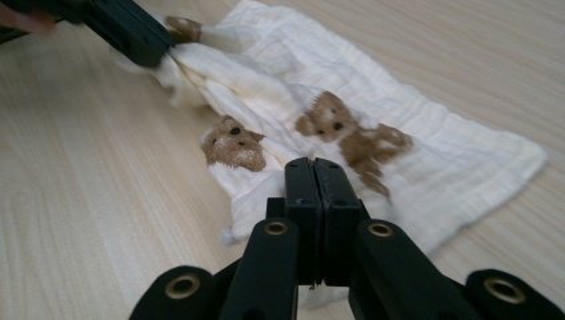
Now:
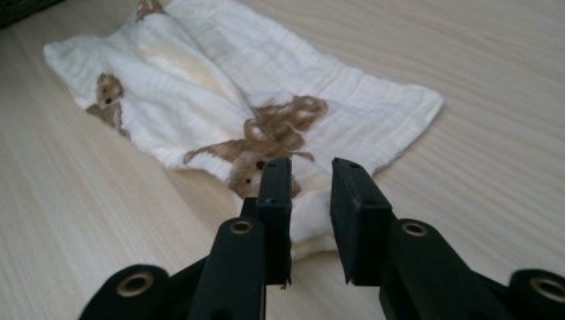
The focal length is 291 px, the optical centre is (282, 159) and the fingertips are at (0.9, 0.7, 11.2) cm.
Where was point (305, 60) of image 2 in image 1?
[382, 88]
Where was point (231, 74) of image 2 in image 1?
[301, 93]
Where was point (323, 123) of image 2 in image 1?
[405, 160]
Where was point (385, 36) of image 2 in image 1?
[472, 71]
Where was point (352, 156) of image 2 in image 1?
[432, 204]
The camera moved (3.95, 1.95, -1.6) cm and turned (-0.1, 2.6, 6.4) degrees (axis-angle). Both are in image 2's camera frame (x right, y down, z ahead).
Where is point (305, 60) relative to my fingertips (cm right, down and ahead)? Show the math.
Match in image 1: (382, 88)
Lens distortion: small
Corrected for the turn = (382, 88) rotated by (0.1, -2.6, -6.4) degrees = (359, 79)
Parallax in x = 359 − 305 = 54 px
Pixels from centre = 359 − 282 = 77 px
Depth = (focal length × move right − pixels from centre × move ahead) / parallax = (291 × 3.95 − 77 × (-1.6)) / 54 = (1149.45 − (-123.2)) / 54 = 1272.65 / 54 = 23.6 cm
Right of the camera = (x − centre x) × depth / focal length = (305 − 282) × 23.6 / 291 = 1.9 cm
Down from the camera = (y − centre y) × depth / focal length = (60 − 159) × 23.6 / 291 = -8.0 cm
Offset = (right, down, depth) − fingertips = (1.9, -8.0, 23.6) − (0.9, 0.7, 11.2) = (1.0, -8.7, 12.4) cm
If I closed now, would that point be between the fingertips? no
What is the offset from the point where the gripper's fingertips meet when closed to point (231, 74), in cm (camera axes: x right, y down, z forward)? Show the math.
Match in image 1: (301, 93)
Lens distortion: small
Corrected for the turn = (301, 93) rotated by (0.1, -2.6, -6.4) degrees = (280, 92)
Parallax in x = 280 − 231 = 49 px
Pixels from centre = 280 − 282 = -2 px
Depth = (focal length × move right − pixels from centre × move ahead) / parallax = (291 × 3.95 − (-2) × (-1.6)) / 49 = (1149.45 − 3.2) / 49 = 1146.25 / 49 = 23.4 cm
Right of the camera = (x − centre x) × depth / focal length = (231 − 282) × 23.4 / 291 = -4.1 cm
Down from the camera = (y − centre y) × depth / focal length = (74 − 159) × 23.4 / 291 = -6.8 cm
Offset = (right, down, depth) − fingertips = (-4.1, -6.8, 23.4) − (0.9, 0.7, 11.2) = (-5.0, -7.5, 12.2) cm
If I closed now, would that point be between the fingertips? no
